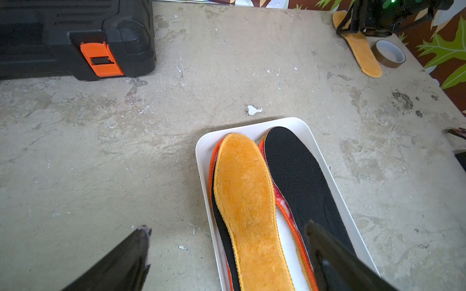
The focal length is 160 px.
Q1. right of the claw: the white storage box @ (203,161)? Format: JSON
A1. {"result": false}

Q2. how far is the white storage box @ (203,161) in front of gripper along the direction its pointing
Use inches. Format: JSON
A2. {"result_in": 6.0}

